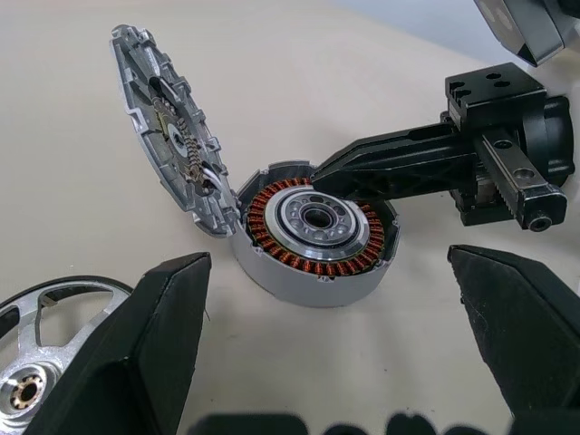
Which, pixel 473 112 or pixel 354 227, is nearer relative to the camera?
pixel 473 112

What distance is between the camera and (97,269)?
158 mm

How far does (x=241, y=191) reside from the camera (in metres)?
0.18

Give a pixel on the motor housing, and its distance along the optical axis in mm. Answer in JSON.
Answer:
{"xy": [313, 231], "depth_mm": 176}

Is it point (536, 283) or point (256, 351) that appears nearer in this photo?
point (536, 283)

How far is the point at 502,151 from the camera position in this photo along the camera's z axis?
0.427 ft

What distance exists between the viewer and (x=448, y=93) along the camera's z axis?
0.530 feet

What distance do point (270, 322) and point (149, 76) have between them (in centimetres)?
11.2

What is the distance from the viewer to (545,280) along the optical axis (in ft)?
0.24

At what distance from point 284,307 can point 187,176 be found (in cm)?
7.9

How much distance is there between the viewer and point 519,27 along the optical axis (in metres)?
0.12

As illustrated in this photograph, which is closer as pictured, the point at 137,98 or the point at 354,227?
the point at 137,98

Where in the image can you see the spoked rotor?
[41,327]

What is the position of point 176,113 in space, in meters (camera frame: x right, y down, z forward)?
(-0.049, -0.045, 0.152)

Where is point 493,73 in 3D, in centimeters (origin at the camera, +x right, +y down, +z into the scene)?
(8.7, -6.3, 15.2)

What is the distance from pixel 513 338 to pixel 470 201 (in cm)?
10.0

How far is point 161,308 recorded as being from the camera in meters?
0.07

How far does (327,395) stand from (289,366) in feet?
0.06

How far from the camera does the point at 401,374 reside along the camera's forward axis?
0.16m
